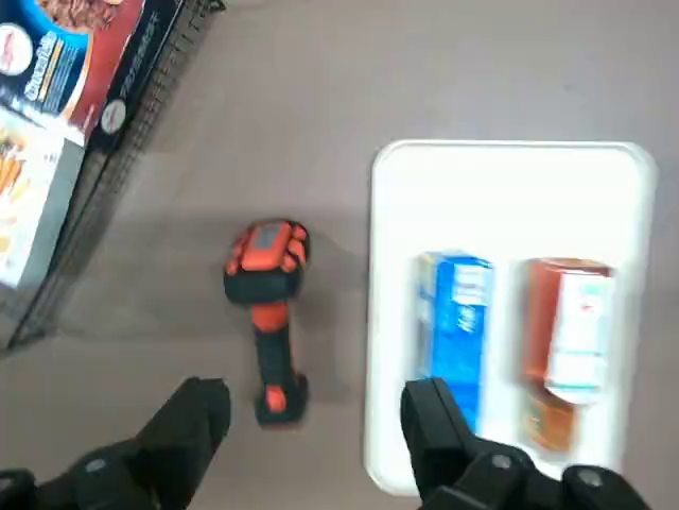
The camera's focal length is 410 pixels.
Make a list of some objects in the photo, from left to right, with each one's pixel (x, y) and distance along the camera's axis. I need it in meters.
1. black wire basket: [27, 318]; 0.459 m
2. white food box: [39, 170]; 0.382 m
3. brown blue food box: [77, 70]; 0.363 m
4. red black cordless drill: [265, 265]; 0.342 m
5. blue box: [454, 290]; 0.371 m
6. white plastic tray: [506, 204]; 0.411 m
7. brown bottle: [550, 419]; 0.396 m

